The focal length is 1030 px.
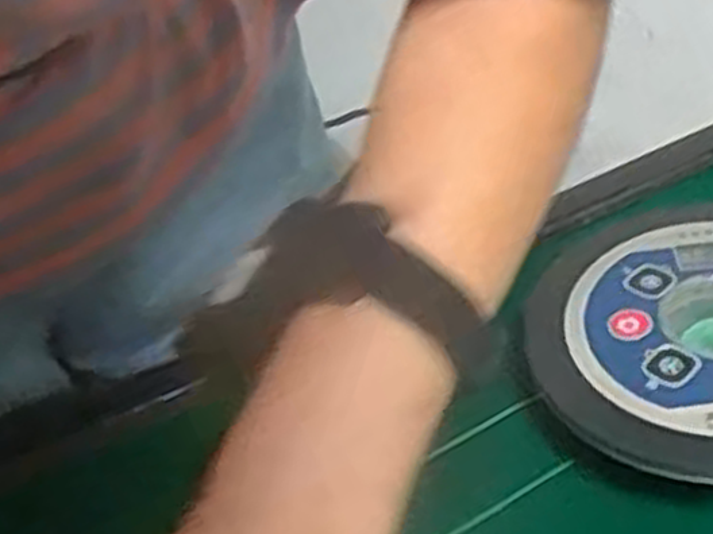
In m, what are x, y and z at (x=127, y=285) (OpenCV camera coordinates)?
(-0.111, 0.007, 0.584)

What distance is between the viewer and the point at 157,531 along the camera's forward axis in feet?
1.688

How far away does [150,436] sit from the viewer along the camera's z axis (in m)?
0.542

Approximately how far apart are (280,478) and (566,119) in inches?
6.01

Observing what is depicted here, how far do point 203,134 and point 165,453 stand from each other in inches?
5.98

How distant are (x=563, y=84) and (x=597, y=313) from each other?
0.184m

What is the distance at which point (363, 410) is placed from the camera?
1.037ft

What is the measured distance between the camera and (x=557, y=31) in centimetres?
34.9

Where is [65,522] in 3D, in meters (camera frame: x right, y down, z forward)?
(-0.122, 0.112, 0.527)

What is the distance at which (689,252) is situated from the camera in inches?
20.81

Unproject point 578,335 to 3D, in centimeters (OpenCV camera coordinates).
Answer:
(10.8, 3.4, 50.1)

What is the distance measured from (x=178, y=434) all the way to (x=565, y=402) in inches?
7.35

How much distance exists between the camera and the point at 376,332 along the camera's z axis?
0.321 m

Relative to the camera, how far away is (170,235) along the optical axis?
1.936ft

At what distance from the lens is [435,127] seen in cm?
34.5

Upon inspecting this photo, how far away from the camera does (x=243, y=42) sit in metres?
0.525
